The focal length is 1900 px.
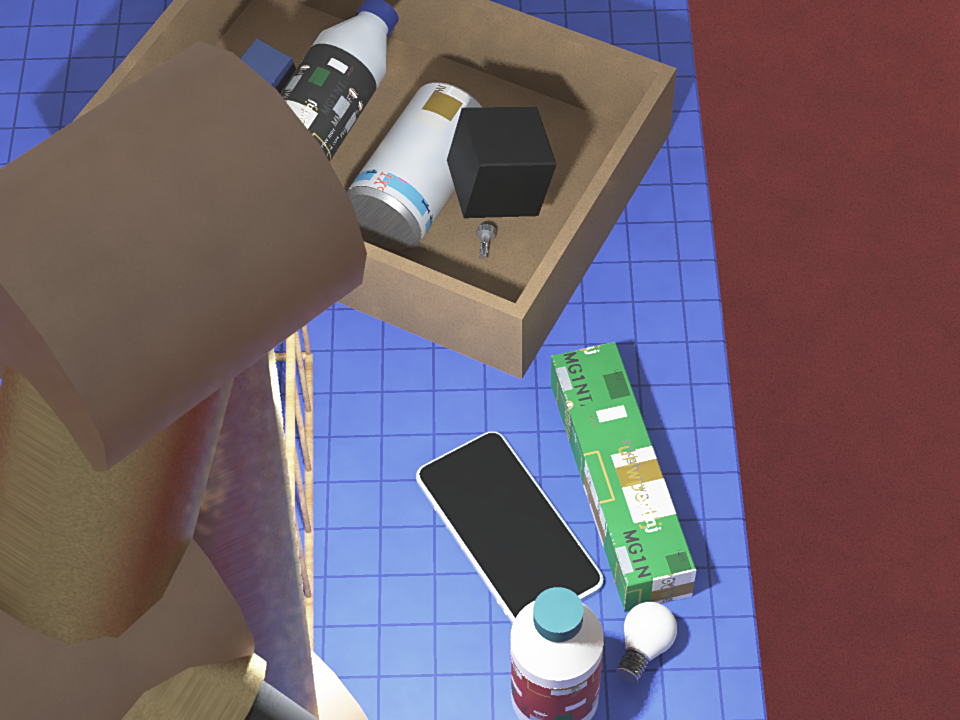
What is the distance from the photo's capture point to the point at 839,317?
2.40m

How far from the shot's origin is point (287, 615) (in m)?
0.86

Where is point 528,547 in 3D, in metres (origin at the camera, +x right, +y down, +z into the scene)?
(0.033, 0.127, 1.285)

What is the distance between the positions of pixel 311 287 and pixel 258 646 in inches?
10.80

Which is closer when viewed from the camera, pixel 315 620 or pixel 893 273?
pixel 315 620

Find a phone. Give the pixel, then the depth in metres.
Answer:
(506,524), 1.295 metres

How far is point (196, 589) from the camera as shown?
0.70 metres

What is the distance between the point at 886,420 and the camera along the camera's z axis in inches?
91.18

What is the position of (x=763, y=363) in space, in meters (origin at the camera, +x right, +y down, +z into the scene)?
(0.353, 0.004, 2.366)

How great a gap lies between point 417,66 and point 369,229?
7.29 inches

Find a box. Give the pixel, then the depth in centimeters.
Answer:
(621, 477), 127.9 centimeters

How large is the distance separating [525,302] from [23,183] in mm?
733

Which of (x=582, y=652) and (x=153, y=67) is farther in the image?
(x=153, y=67)

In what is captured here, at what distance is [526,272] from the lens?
1.42m

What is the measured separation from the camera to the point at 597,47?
144.9 centimetres

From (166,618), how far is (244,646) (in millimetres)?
40

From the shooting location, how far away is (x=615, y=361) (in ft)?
4.37

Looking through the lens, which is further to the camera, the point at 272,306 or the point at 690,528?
the point at 690,528

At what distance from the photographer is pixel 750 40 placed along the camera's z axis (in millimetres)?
2670
